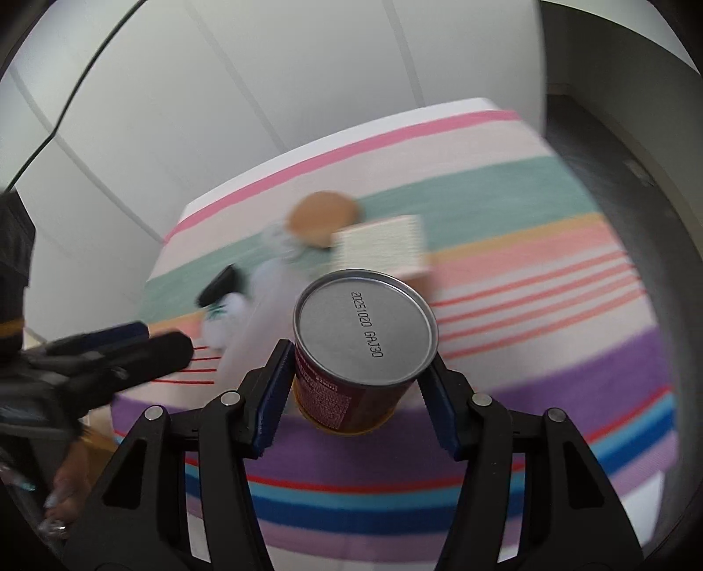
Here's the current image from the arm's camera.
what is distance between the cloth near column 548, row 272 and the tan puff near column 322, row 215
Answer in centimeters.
19.2 centimeters.
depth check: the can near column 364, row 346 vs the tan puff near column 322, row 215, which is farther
The tan puff.
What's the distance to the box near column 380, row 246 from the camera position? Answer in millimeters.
155 millimeters.
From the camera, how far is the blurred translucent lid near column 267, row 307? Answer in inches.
9.0 inches.
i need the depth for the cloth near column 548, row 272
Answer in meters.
0.157 meters.
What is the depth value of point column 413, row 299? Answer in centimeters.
10.4 centimeters.
